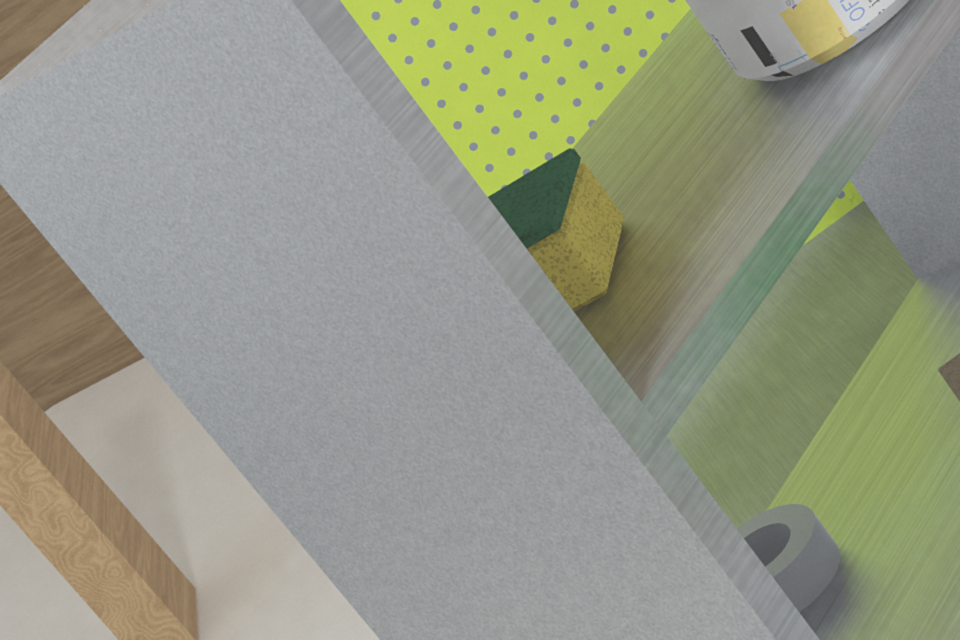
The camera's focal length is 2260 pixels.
[INFO] the spot at pixel x=435, y=305 z-depth: 67.9 cm
[INFO] the spot at pixel x=535, y=448 depth from viewpoint: 70.0 cm
[INFO] camera range to the spot at pixel x=590, y=599: 73.9 cm
